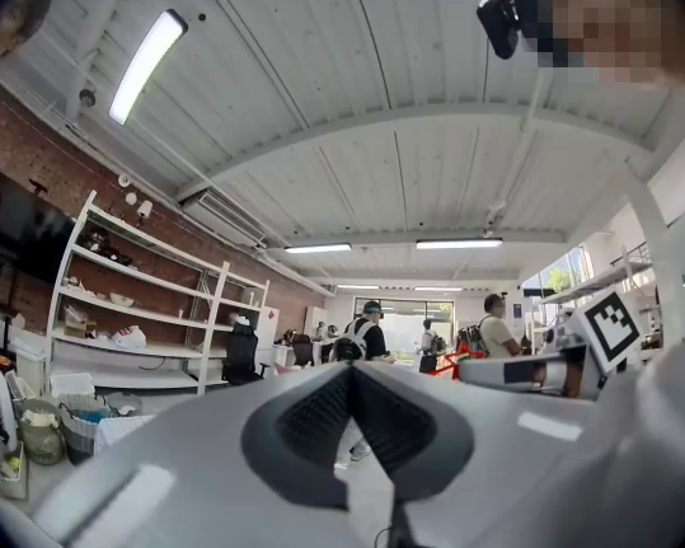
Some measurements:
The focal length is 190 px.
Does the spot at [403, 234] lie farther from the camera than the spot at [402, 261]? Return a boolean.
False
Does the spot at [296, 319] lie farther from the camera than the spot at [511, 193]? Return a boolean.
True
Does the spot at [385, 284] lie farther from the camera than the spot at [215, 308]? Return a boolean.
True
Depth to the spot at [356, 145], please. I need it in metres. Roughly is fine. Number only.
1.6
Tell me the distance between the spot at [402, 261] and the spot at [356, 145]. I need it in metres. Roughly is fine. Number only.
2.8
